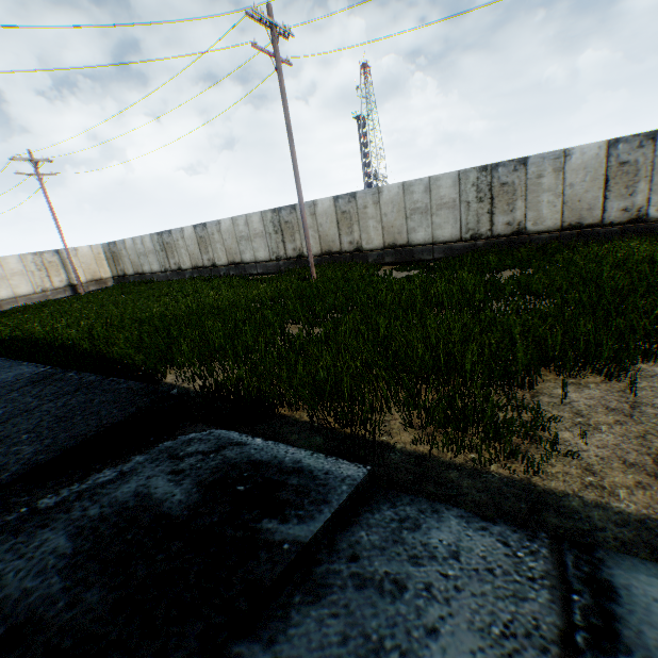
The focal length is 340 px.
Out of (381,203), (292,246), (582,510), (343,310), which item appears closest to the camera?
(582,510)

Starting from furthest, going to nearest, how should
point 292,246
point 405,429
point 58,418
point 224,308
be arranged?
point 292,246 → point 224,308 → point 58,418 → point 405,429

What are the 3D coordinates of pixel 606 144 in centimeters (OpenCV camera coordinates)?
(969, -646, 1208)

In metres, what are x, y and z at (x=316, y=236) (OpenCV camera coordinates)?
(-0.69, -5.08, 18.84)

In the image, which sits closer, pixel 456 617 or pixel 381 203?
pixel 456 617

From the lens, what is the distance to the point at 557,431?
3828 mm

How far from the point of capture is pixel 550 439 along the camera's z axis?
373 cm

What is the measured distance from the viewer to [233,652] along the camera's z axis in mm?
1718

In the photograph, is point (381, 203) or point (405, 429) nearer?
point (405, 429)

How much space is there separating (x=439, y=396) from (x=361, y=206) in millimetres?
14365

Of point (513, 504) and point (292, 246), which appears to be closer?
point (513, 504)

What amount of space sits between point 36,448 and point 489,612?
464 cm

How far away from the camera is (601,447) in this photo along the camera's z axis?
3.50 meters

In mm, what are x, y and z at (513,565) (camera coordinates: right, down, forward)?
(1273, 1635, 2350)

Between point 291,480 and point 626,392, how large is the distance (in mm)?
4307

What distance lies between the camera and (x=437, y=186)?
15116mm

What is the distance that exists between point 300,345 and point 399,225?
11686 mm

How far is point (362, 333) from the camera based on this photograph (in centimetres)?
679

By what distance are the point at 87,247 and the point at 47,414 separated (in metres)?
29.9

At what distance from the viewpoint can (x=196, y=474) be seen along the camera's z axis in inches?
135

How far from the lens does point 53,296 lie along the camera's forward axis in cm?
2635

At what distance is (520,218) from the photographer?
14021 millimetres

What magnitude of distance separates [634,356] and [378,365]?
342cm
